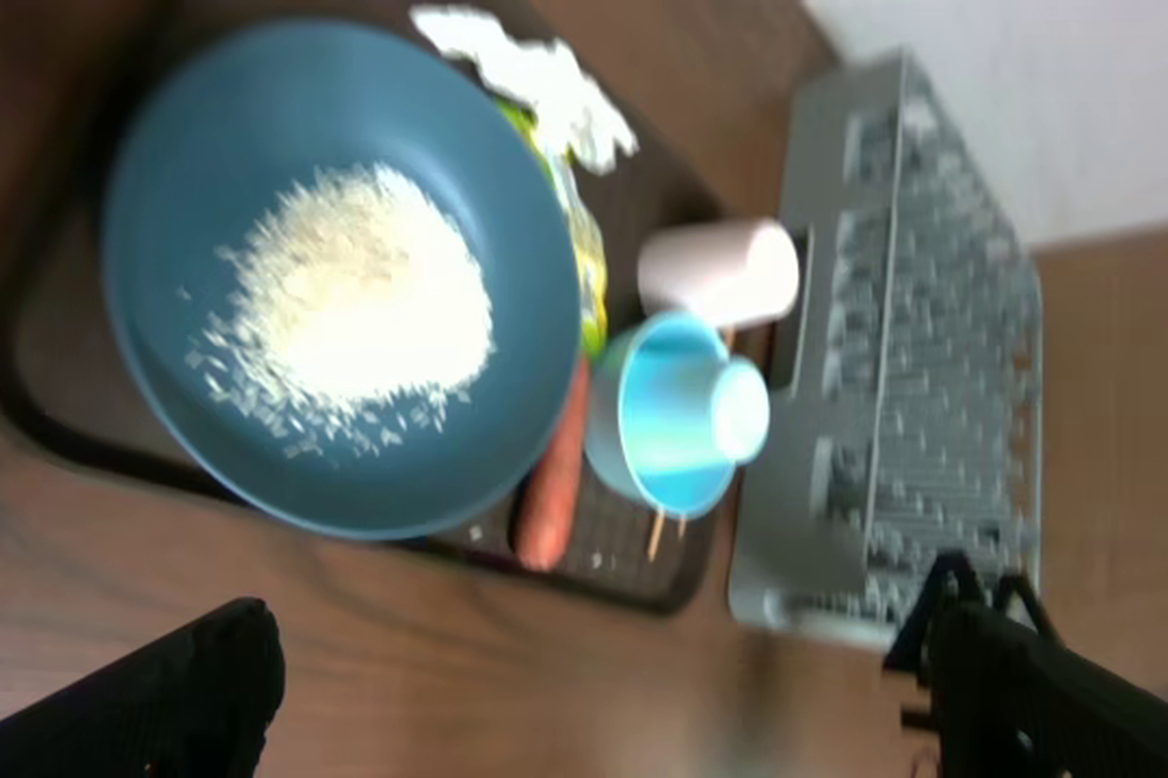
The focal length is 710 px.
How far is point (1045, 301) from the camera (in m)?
0.980
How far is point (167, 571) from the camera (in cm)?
26.0
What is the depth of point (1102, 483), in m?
0.892
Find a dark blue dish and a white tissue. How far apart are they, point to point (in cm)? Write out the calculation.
Dark blue dish: pixel (308, 96), depth ≈ 29.5 cm
White tissue: pixel (528, 72), depth ≈ 36.8 cm
Offset in the image plane ≈ 9.6 cm
Depth offset = 36.8 - 29.5 = 7.3 cm
Straight-line distance = √(offset in the image plane² + depth offset²) = √(9.6² + 7.3²) = 12.1 cm
